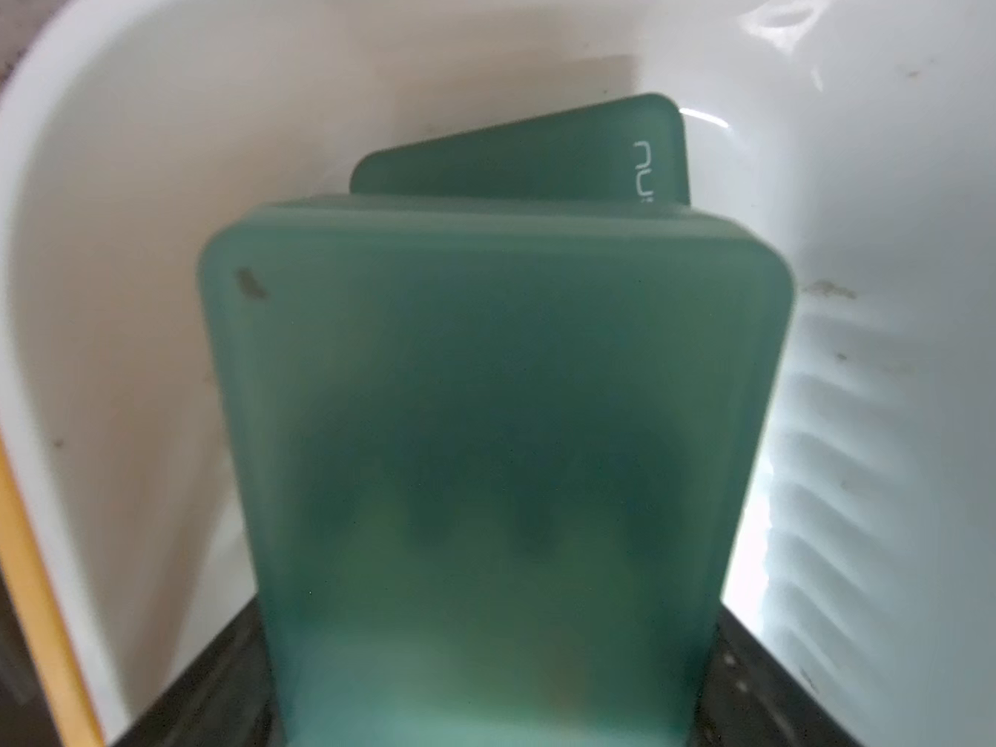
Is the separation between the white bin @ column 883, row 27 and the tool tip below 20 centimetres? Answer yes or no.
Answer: yes
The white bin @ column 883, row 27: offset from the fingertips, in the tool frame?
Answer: 5.4 centimetres right; 9.1 centimetres up; 1.5 centimetres forward
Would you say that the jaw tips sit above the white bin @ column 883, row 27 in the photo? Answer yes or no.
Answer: no
